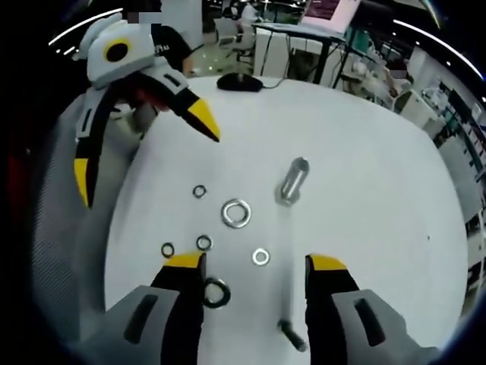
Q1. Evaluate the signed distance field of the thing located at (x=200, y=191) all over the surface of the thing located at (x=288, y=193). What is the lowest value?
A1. 8.8cm

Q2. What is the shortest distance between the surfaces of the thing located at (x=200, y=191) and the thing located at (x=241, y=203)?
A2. 2.9cm

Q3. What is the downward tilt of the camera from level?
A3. 59°

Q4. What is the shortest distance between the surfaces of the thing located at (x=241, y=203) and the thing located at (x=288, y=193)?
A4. 3.4cm

